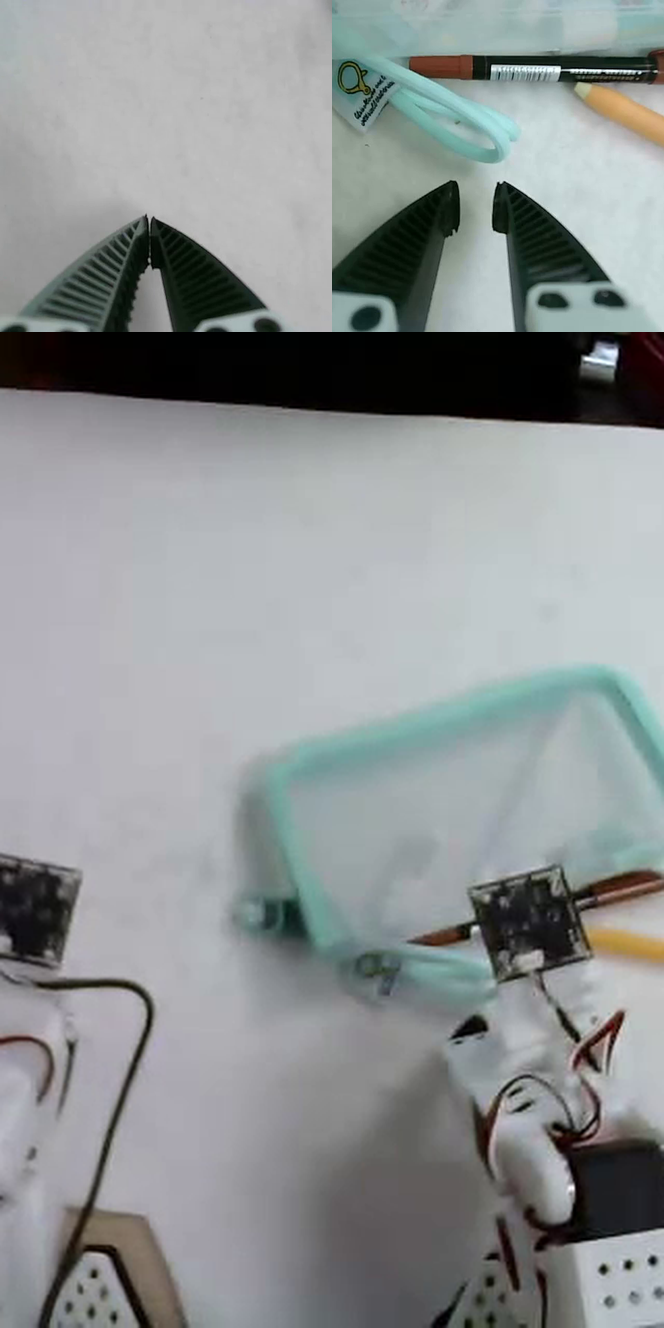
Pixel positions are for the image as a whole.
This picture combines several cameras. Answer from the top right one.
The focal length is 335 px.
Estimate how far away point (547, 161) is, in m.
0.183
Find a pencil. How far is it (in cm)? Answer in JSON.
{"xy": [653, 127], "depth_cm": 17.5}
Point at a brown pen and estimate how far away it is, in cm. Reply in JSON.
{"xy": [554, 70], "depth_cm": 17.2}
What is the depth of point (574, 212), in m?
0.181
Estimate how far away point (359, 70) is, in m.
0.171
